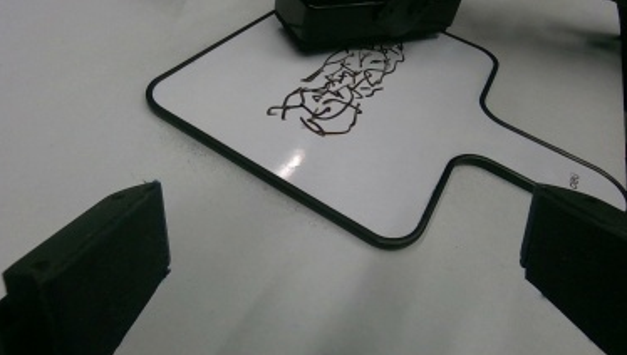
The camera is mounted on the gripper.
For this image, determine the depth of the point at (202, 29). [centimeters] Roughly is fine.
about 25 cm
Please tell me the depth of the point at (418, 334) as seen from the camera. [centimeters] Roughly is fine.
about 14 cm
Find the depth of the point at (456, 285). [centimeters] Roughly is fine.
about 15 cm
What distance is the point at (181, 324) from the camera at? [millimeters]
about 129 mm
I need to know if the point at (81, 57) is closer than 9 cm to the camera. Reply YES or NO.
NO
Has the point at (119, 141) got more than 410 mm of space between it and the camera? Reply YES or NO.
NO
